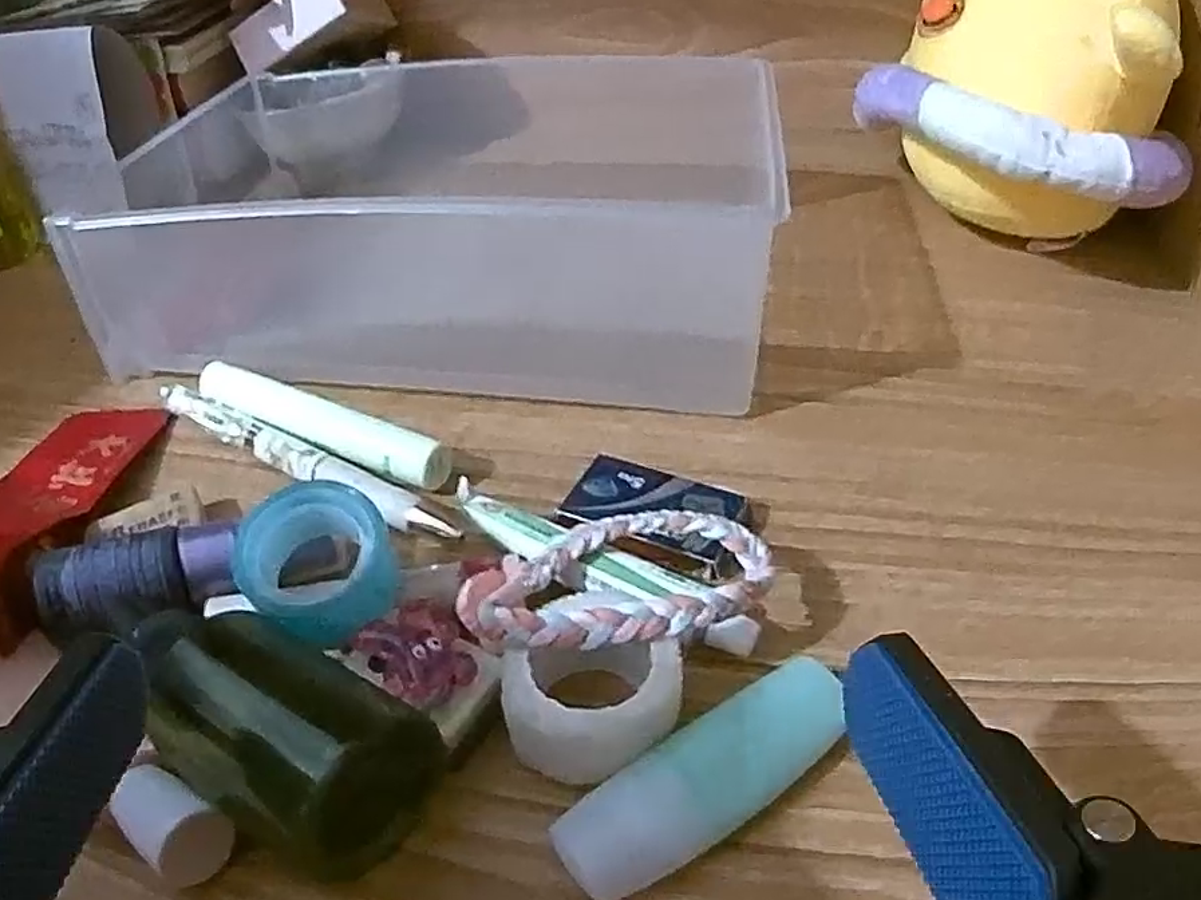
Query: Camera directions only: what left/right, up/down and forward/back move takes the white tape roll near (579, 747) to the blue tape roll near (326, 614)?
Result: 0.055m to the left, 0.022m up and 0.024m forward.
Query: Measured from the camera, is the white tape roll near (579, 747) closer or farther than the yellow chick plush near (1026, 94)?
Result: Closer.
Query: Direction in the image for moving the blue tape roll near (326, 614) to the dark green bottle? Answer up or down.
Result: Down.
Query: Horizontally in the photo, is the path from the yellow chick plush to the dark green bottle to the right or to the left?
Result: Left.
Query: From the white tape roll near (579, 747), is the yellow chick plush down or up in the frame?
Result: Up.
Query: Is the blue tape roll near (326, 614) thinner than 0.02m in width? Answer yes or no.
Result: No.
